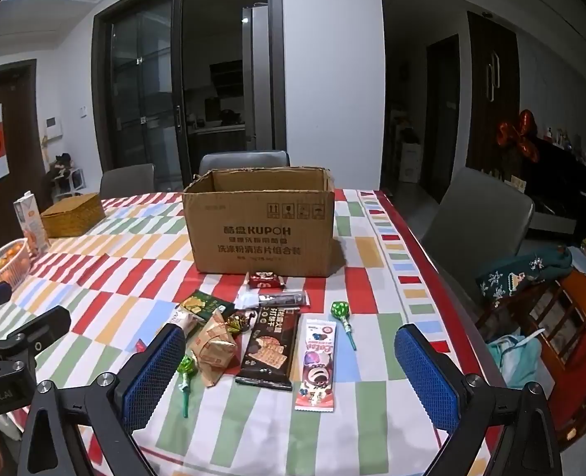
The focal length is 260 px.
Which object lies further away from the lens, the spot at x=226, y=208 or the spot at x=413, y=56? The spot at x=413, y=56
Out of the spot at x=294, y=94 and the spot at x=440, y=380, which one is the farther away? The spot at x=294, y=94
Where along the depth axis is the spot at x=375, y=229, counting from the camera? 56.1 cm
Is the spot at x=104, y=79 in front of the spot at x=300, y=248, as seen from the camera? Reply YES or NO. NO
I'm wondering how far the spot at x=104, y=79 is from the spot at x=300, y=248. 222.7 cm
